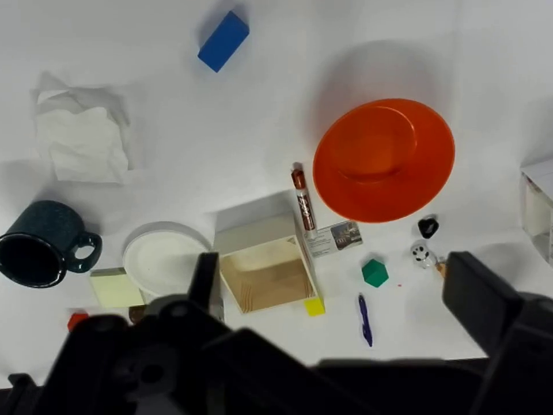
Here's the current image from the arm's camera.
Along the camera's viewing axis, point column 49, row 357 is 84.6 cm out.
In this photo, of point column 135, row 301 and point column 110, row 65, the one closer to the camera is point column 110, row 65.
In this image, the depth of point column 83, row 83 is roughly 52.9 cm.
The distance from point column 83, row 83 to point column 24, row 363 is 65.1 cm.
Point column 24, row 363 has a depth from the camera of 85.9 cm.
